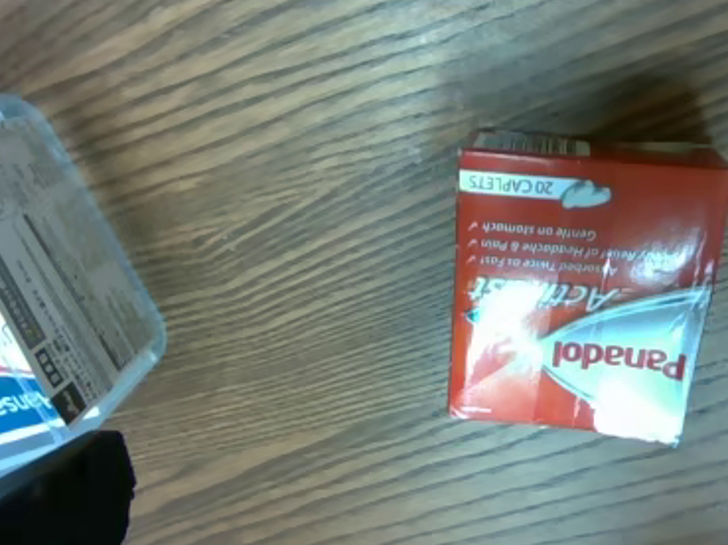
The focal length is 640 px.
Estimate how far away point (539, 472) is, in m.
0.242
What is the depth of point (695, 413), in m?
0.220
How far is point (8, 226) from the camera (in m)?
0.181
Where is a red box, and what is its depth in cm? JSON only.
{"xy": [592, 218], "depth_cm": 15.5}
